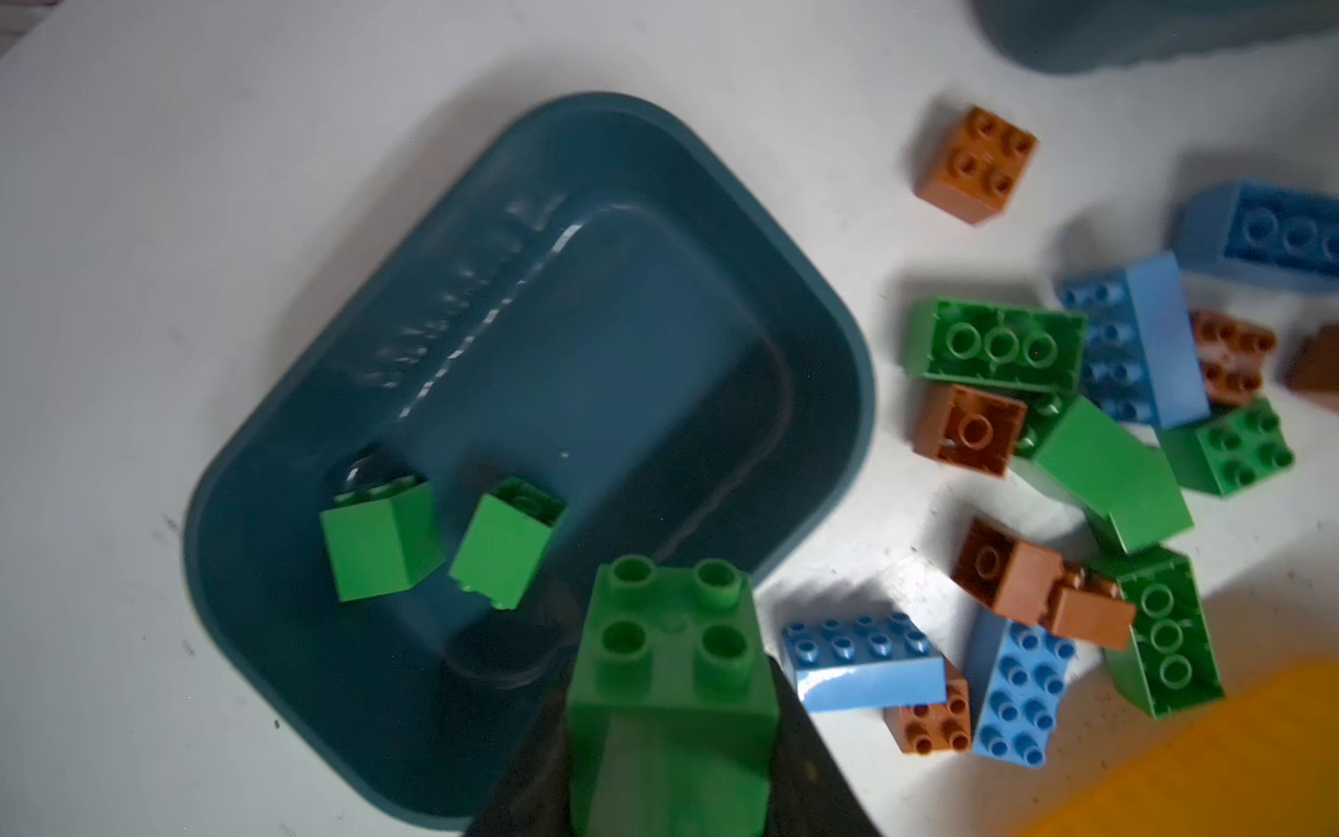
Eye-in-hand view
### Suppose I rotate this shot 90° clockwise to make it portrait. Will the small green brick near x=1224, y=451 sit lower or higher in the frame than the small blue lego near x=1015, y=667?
Lower.

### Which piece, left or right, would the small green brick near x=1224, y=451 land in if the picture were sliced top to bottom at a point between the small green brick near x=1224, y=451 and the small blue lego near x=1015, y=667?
Right.

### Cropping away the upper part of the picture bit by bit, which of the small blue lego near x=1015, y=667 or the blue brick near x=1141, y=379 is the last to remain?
The small blue lego.

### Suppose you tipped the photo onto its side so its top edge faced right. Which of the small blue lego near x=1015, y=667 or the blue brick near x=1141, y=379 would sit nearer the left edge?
The small blue lego.

